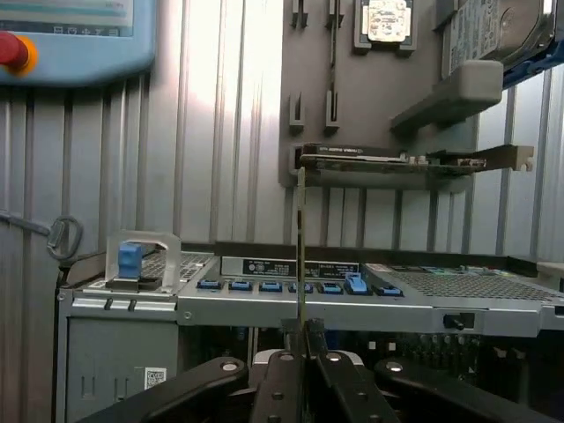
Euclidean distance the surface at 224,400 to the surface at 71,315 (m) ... 0.16
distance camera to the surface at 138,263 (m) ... 0.21
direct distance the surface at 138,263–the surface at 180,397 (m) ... 0.15
